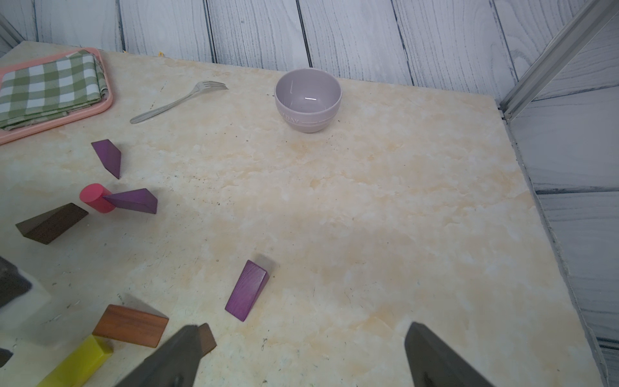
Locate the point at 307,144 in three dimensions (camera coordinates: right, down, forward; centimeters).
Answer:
(0.4, -10.1, 38.8)

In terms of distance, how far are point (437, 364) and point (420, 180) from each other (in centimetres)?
33.4

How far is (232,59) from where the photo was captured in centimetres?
51.0

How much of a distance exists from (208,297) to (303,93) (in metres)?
0.346

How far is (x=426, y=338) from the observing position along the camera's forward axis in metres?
0.081

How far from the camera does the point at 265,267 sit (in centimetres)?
29.1

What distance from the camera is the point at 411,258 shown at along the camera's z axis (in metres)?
0.299

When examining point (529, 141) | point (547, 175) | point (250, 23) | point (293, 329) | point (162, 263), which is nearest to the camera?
point (293, 329)

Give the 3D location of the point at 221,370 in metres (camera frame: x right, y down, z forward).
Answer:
(-0.093, 0.170, 0.240)

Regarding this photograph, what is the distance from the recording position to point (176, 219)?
0.319 metres

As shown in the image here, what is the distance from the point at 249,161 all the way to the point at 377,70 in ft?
1.128

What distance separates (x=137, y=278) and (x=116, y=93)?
0.382m

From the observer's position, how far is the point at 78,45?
52.3 centimetres

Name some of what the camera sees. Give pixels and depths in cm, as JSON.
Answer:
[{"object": "lone purple wedge", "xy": [248, 289], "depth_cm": 26.4}, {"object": "lilac bowl", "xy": [308, 101], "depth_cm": 40.4}, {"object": "table", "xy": [401, 200], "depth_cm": 34.1}, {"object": "pink cylinder", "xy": [95, 197], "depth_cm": 29.8}, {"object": "brown wedge", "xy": [50, 223], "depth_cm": 28.6}]

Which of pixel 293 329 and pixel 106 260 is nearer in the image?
pixel 293 329

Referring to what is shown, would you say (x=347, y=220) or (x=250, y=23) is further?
(x=250, y=23)

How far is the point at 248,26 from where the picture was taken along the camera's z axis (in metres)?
0.462

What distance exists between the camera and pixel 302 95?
0.401m
